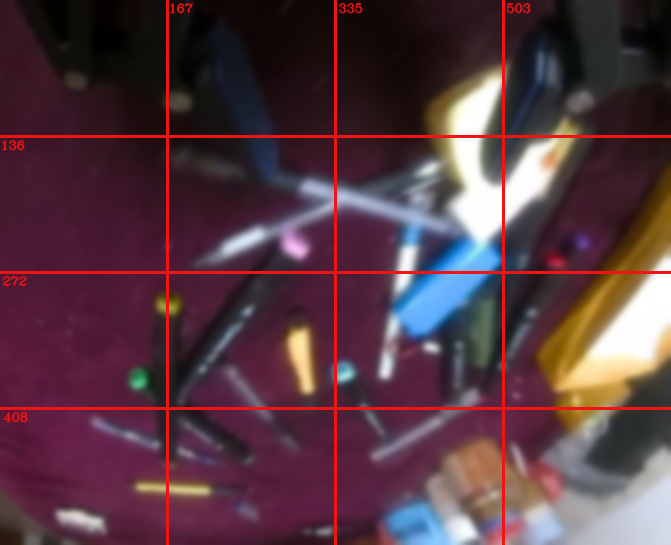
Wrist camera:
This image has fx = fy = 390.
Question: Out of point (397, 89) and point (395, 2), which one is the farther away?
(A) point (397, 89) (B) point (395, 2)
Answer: (A)

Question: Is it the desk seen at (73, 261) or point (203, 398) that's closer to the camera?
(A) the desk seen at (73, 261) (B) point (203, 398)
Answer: (A)

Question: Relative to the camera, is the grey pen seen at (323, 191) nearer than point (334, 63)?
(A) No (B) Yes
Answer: (A)

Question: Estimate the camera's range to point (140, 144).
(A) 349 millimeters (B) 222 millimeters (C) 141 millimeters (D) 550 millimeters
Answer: (C)

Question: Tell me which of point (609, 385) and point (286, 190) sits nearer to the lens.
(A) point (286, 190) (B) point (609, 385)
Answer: (A)

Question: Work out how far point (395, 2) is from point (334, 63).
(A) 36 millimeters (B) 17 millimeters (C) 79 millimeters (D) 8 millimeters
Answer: (A)

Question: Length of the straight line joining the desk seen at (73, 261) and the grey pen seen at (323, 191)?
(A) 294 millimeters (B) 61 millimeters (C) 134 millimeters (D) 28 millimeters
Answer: (C)

